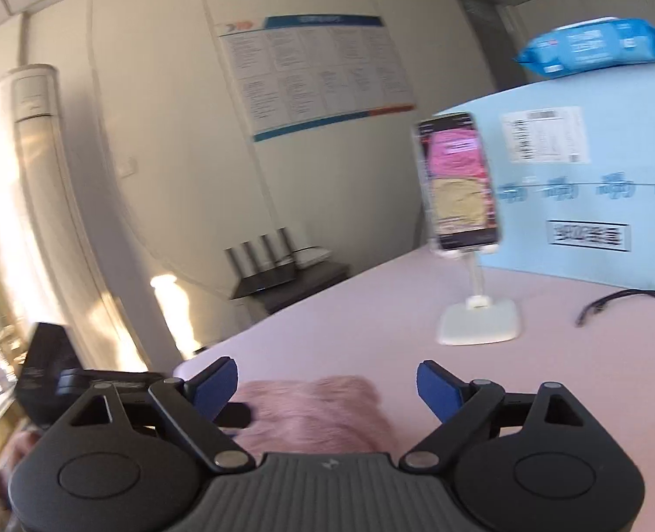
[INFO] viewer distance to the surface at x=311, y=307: 58.1 centimetres
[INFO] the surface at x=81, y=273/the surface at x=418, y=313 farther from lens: the surface at x=81, y=273
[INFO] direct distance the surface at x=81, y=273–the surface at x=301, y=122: 128.6 centimetres
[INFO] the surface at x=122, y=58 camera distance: 112.1 centimetres
